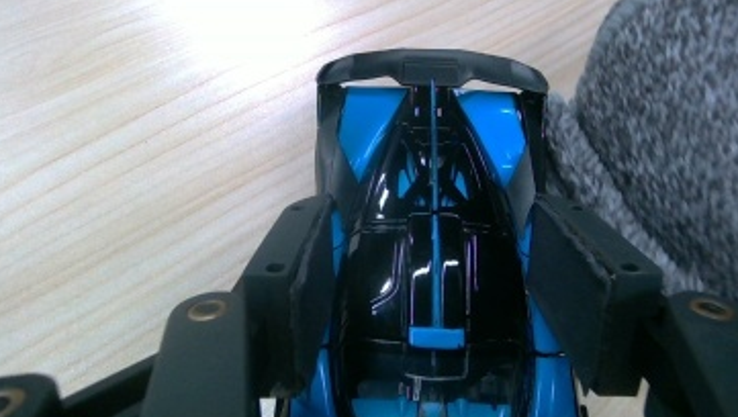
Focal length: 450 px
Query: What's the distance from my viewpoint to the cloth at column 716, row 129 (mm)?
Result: 105 mm
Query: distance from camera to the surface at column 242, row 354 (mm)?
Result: 59 mm
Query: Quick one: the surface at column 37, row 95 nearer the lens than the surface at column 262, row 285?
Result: No
